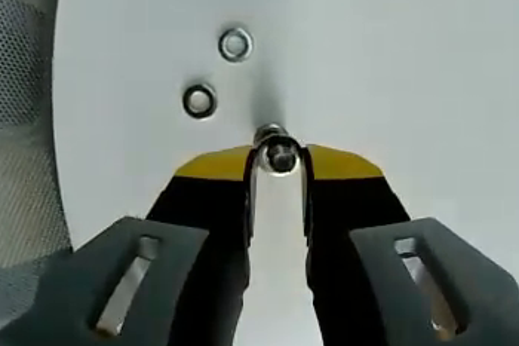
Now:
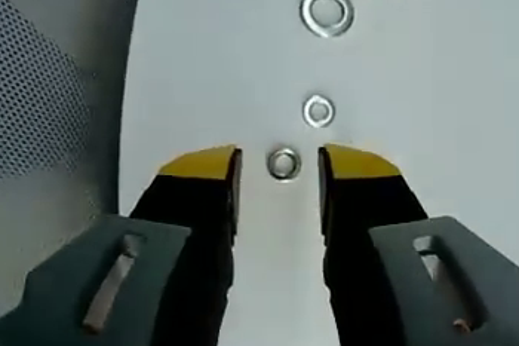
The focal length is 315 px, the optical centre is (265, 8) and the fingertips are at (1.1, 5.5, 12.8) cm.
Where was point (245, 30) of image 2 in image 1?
out of view
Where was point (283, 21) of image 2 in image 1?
out of view
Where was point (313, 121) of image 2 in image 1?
[231, 56]
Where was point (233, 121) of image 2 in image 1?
[152, 60]
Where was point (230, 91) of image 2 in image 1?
[149, 27]
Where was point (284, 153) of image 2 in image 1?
[200, 90]
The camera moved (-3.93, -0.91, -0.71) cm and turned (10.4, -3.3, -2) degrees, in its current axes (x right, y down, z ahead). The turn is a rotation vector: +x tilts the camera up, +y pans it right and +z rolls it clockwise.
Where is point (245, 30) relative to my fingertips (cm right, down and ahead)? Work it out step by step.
Match in image 1: out of view, so can't triangulate
Depth ≈ 20.1 cm
Right of the camera = (x - centre x) × depth / focal length = (245 - 265) × 20.1 / 315 = -1.3 cm
Down from the camera = (y - centre y) × depth / focal length = (30 - 8) × 20.1 / 315 = 1.4 cm
From the fingertips = (right, down, depth) - fingertips = (-1.3, 1.4, 20.1) - (1.1, 5.5, 12.8) = (-2.4, -4.1, 7.3) cm
If I closed now, would that point be between the fingertips? no
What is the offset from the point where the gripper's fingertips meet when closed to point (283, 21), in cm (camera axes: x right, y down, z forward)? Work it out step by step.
Match in image 1: out of view, so can't triangulate
Depth ≈ 20.4 cm
Right of the camera = (x - centre x) × depth / focal length = (283 - 265) × 20.4 / 315 = 1.2 cm
Down from the camera = (y - centre y) × depth / focal length = (21 - 8) × 20.4 / 315 = 0.8 cm
From the fingertips = (right, down, depth) - fingertips = (1.2, 0.8, 20.4) - (1.1, 5.5, 12.8) = (0.1, -4.7, 7.6) cm
If I closed now, would that point be between the fingertips? no
